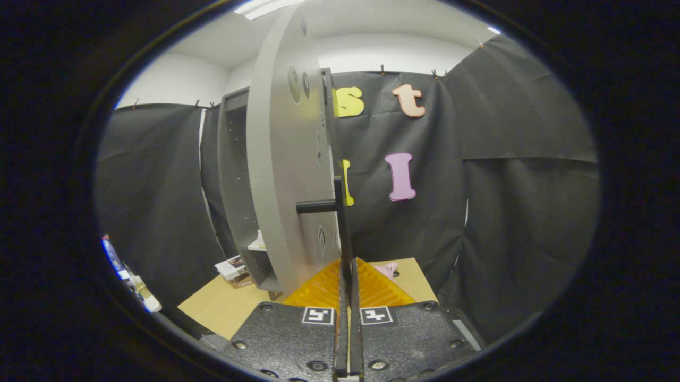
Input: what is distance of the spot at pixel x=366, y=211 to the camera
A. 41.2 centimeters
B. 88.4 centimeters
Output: A
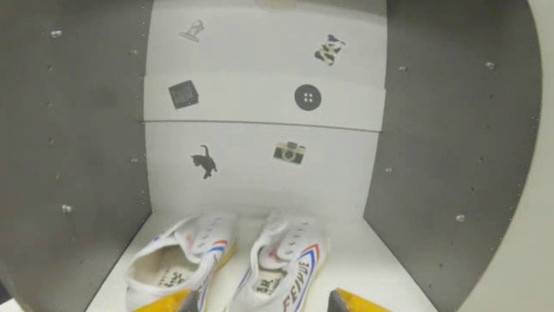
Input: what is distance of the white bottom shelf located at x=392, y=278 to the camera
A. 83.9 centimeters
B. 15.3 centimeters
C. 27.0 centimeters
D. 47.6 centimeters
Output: C
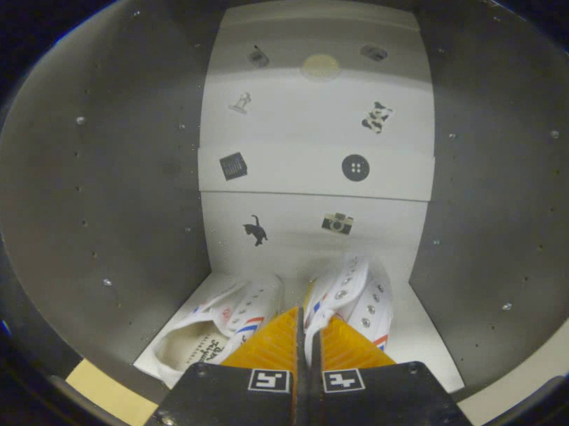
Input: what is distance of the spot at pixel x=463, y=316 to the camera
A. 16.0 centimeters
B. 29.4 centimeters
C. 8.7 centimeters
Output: A
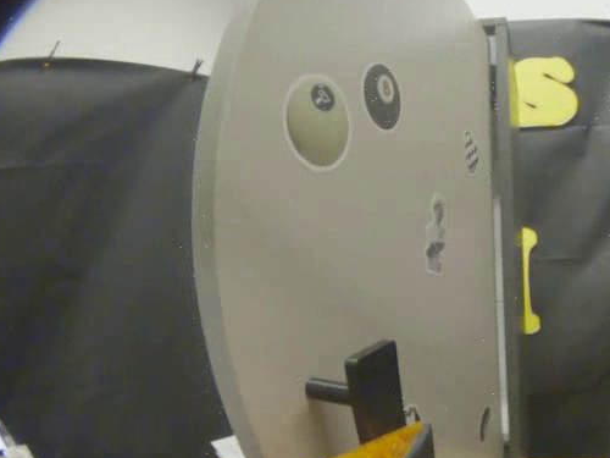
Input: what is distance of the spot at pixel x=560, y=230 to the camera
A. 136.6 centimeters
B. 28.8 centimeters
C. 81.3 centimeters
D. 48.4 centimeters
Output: C
